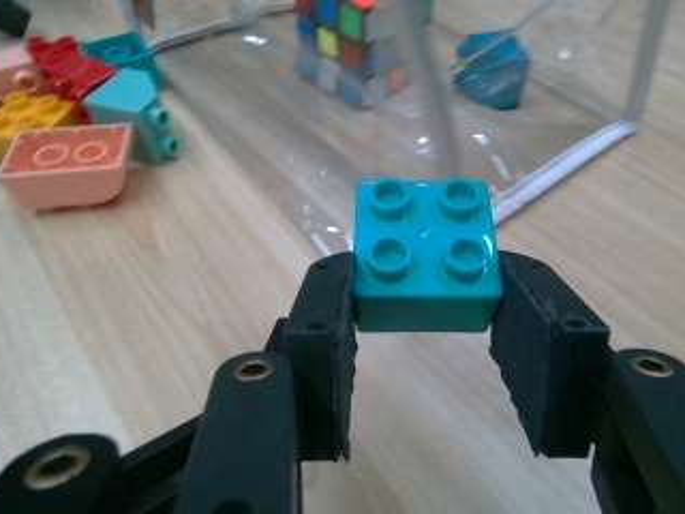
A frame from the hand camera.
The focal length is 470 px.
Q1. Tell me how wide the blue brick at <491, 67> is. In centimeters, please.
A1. 4.2 centimeters

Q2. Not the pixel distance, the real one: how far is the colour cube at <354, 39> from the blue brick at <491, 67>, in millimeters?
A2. Roughly 86 millimeters.

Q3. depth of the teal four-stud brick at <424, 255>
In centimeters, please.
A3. The camera is 8.9 centimeters from the teal four-stud brick at <424, 255>.

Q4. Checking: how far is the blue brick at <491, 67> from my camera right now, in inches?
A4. Its depth is about 10.8 inches.

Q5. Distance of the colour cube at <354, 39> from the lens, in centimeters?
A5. That's 23.9 centimeters.

